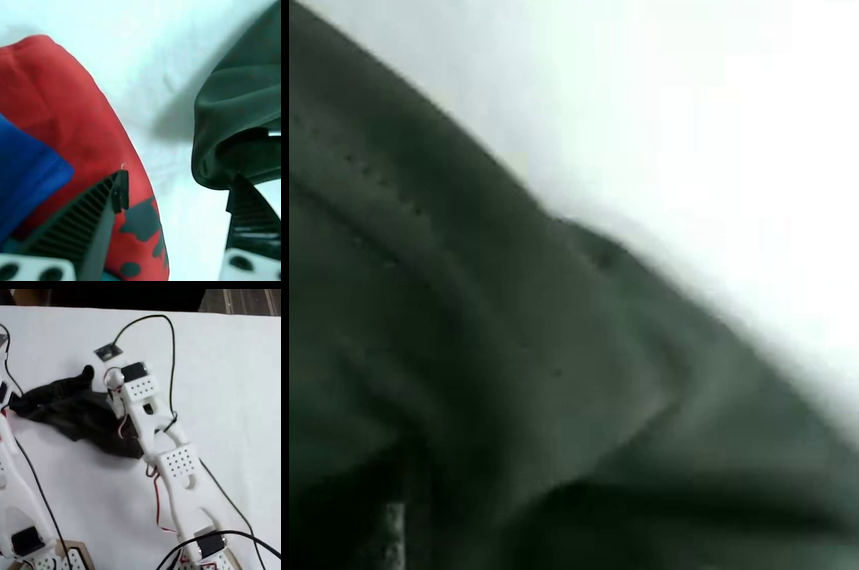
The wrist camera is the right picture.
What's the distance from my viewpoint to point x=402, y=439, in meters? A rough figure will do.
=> ~0.13 m
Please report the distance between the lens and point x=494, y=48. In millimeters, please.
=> ~119 mm
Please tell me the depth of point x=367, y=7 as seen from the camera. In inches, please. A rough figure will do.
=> ~5 in
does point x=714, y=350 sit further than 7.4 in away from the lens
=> no
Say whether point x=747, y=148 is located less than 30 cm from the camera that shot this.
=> yes
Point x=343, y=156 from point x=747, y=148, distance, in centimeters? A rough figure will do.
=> ~5 cm
